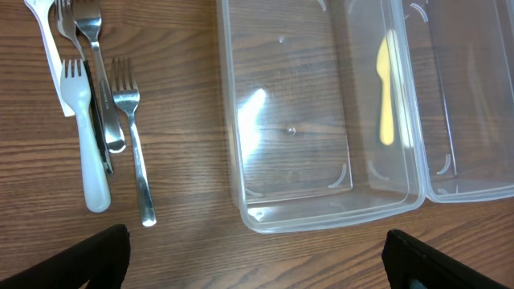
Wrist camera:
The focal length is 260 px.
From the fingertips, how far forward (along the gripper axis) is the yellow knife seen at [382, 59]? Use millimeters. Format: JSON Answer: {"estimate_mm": 232}
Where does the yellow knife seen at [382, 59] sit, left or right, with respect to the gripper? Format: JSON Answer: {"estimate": "right"}
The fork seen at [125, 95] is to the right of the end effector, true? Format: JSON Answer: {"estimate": false}
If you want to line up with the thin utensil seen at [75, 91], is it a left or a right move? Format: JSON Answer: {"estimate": "left"}
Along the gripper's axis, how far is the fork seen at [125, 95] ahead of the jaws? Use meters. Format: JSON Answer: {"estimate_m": 0.196}
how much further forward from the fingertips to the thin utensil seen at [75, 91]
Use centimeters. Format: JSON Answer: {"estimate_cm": 18.4}
